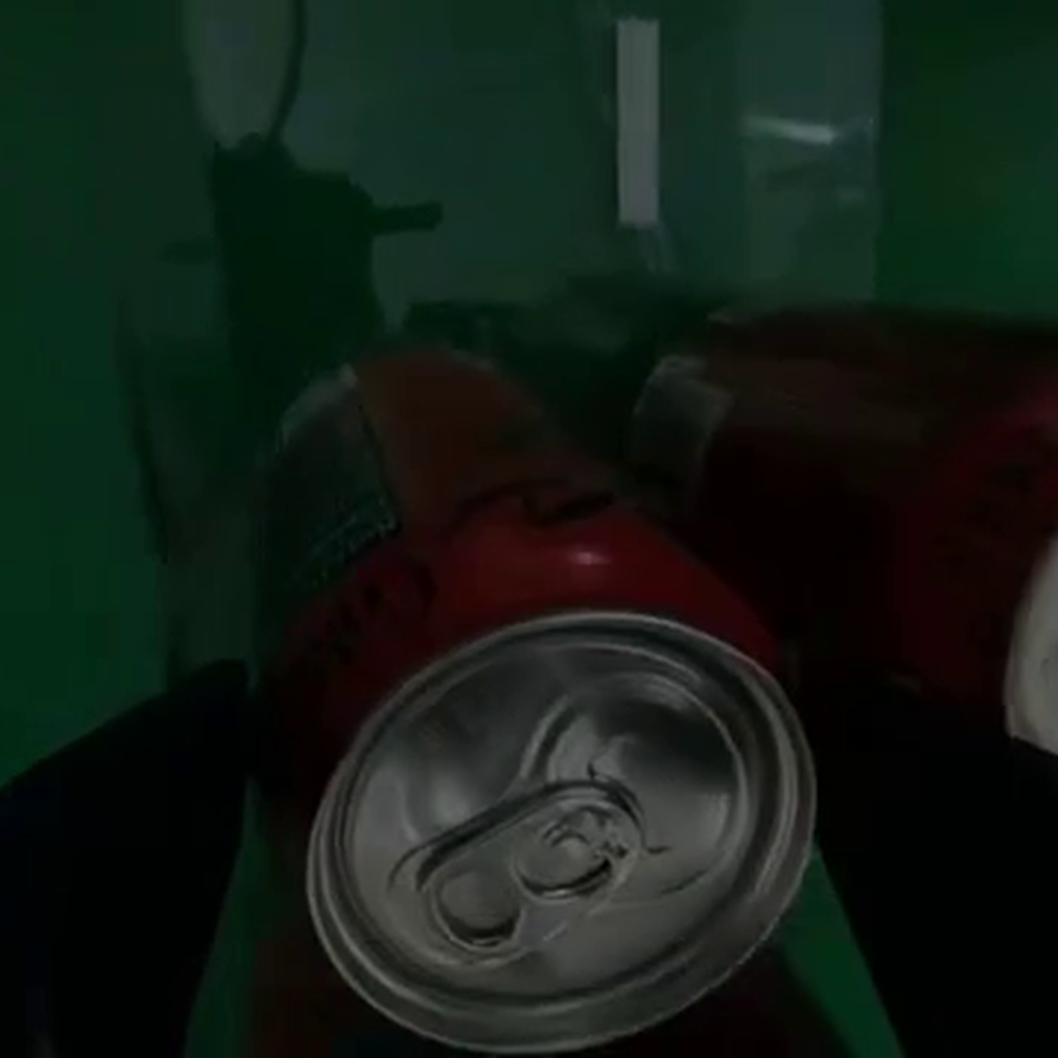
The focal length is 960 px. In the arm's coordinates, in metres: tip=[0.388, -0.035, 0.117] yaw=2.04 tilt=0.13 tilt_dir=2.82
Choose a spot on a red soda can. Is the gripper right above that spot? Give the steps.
Red soda can: at (551, 777)
Where the gripper would land: (501, 698)
Error right in the image: about 0.004 m
Error up in the image: about -0.004 m
Image right, in the arm's axes = (cos(yaw), sin(yaw)) = (cos(2.04), sin(2.04)) = (-0.452, 0.892)
Image up, in the arm's axes = (-sin(yaw), cos(yaw)) = (-0.892, -0.452)
Move = error right * image right + error up * image up = 0.004 * (-0.452, 0.892) + (-0.004) * (-0.892, -0.452) = (0.002, 0.005) m
New position = tip + move = (0.388, -0.035) + (0.002, 0.005) = (0.390, -0.030) m
Length of the move = sqrt(0.002^2 + 0.005^2) = 0.005 m
Lined up (within 0.02 m)? 0.005 < 0.02, so yes
